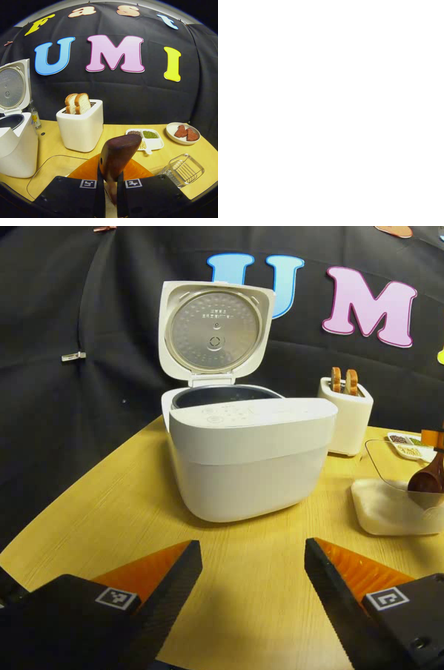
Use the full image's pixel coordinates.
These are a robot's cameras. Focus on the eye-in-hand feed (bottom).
How far is the light wooden tabletop seen at (x=248, y=595) from me, looking through this camera? No need to be exact. Don't use digits. Twenty-four centimetres.
how far is it the point at (x=211, y=452) to the point at (x=109, y=460)
No need to be exact. Don't use digits. Thirty-six centimetres.
depth of the point at (x=430, y=540)
No need to be exact. Don't use digits. Twenty-five centimetres.
Which lies at the greater depth: the point at (x=386, y=416) or the point at (x=211, y=452)? The point at (x=386, y=416).
Range to the point at (x=341, y=394)? No need to be exact. Don't use digits. Forty-six centimetres.
how far away is the point at (x=109, y=460) from the camera in this shot
No need to be exact. Don't use digits. Fifty-two centimetres.
Give the depth of the point at (x=62, y=339) relative to the camera. No need to be exact. Don't use digits. Sixty-four centimetres.
